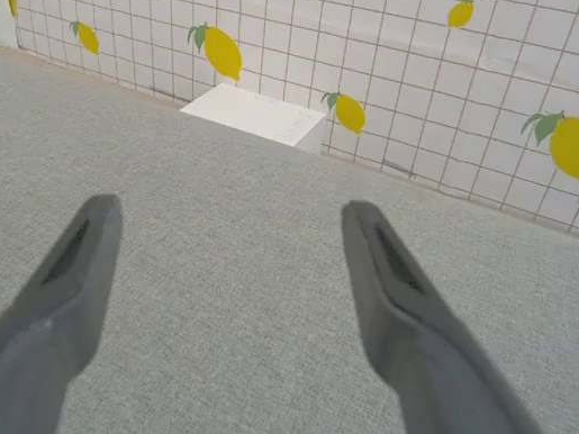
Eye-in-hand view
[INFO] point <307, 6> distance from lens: 0.879m
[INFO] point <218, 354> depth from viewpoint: 0.268m
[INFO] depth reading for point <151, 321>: 0.277m
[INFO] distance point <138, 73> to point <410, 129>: 0.556m
